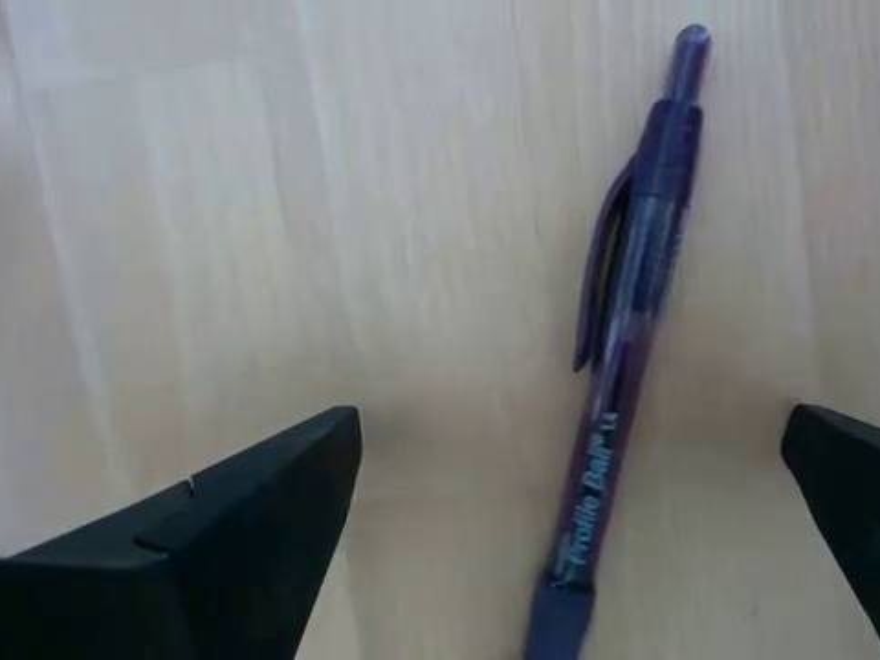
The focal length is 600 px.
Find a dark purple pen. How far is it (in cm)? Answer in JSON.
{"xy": [640, 220], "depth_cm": 9.5}
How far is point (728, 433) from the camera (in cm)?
10.6
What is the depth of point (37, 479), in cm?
11.4
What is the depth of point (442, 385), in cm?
10.8
